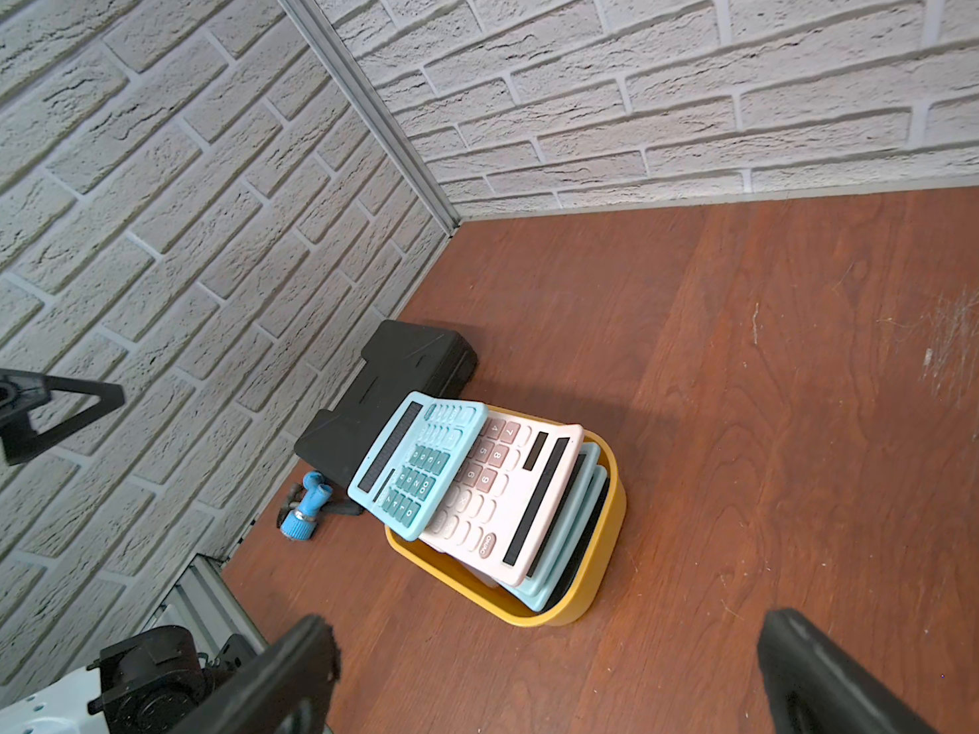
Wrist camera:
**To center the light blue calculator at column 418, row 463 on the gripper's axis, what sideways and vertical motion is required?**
Left: 12 cm, down: 15 cm.

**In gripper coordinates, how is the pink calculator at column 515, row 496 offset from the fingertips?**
Left: 3 cm, down: 14 cm, forward: 22 cm.

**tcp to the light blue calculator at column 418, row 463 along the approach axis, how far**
26 cm.

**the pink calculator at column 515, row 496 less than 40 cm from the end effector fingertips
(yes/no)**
Yes.

